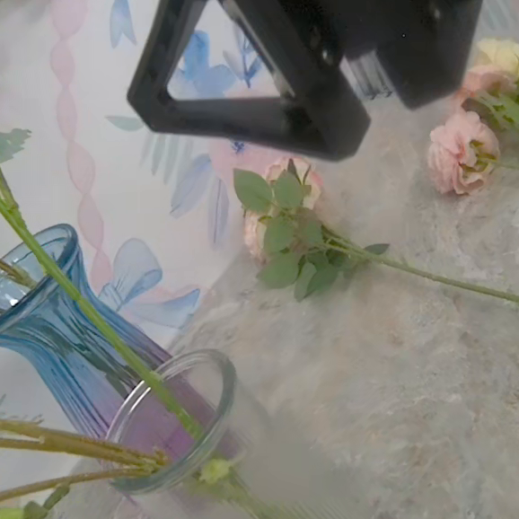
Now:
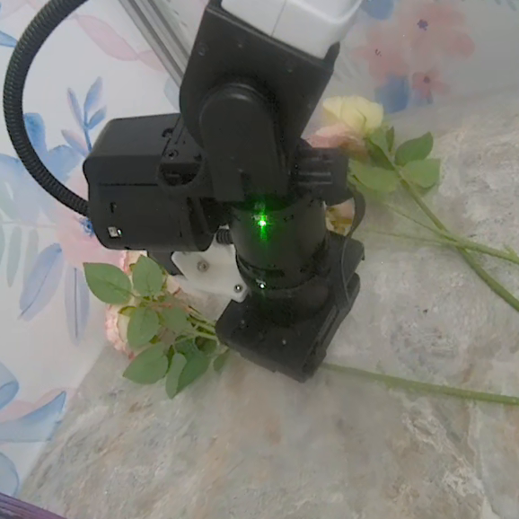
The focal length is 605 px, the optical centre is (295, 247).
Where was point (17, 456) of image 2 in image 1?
[154, 335]
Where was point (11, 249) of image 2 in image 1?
[169, 151]
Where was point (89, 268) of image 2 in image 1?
[237, 176]
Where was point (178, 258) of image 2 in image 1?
moved
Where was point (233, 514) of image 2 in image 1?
[352, 401]
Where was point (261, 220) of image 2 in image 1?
moved
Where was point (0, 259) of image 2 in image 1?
[160, 157]
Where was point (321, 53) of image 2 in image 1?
moved
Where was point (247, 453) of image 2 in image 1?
[369, 352]
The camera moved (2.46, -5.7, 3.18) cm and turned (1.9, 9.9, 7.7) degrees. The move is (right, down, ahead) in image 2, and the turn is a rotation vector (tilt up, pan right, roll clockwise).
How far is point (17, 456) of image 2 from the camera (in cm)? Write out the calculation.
Same point in image 1: (154, 335)
Lens distortion: small, but non-square pixels can throw off triangulation
Depth by eye ≈ 63.8 cm
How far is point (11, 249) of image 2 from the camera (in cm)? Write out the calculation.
Same point in image 1: (169, 151)
Lens distortion: small, but non-square pixels can throw off triangulation
Depth by eye ≈ 65.2 cm
